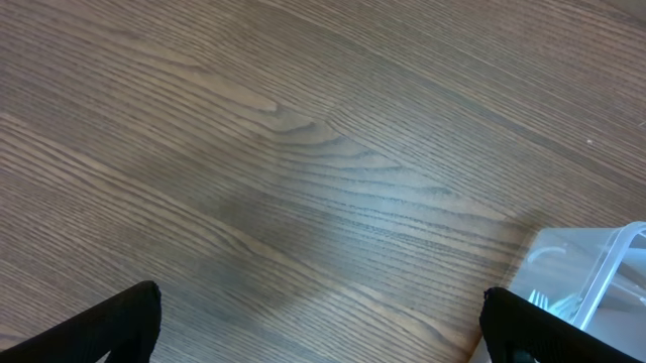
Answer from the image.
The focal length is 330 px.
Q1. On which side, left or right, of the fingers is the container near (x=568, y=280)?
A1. right

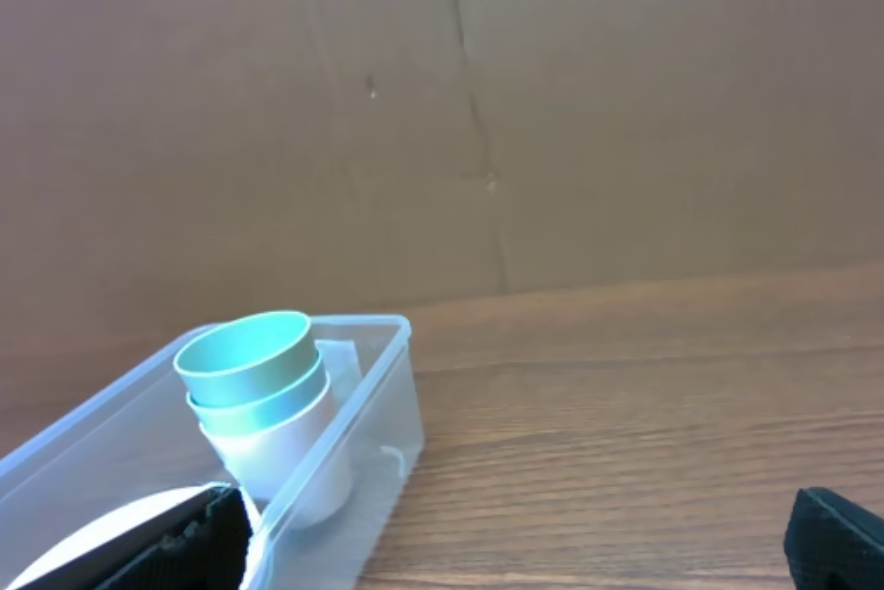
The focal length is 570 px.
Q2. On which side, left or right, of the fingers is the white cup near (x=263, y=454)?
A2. left

